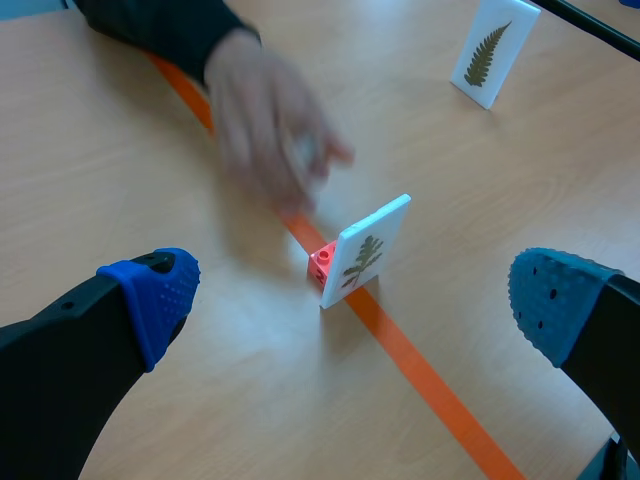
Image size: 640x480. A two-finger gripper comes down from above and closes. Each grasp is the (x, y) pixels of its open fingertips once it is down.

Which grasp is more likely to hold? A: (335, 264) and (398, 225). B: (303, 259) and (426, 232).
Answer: B

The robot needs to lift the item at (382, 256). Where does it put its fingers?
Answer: [[311, 273], [418, 218]]

